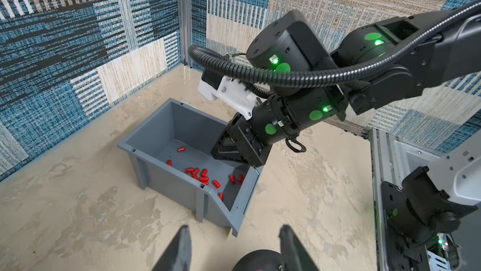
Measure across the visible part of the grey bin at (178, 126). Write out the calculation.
Actual size ~ 25.0 cm
Opposite edges: (136, 127), (252, 194)
Apparent size = sqrt((252 - 136)**2 + (194 - 127)**2) = 134 px
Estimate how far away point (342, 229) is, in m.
0.423
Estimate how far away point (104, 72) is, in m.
0.557
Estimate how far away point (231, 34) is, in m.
0.717
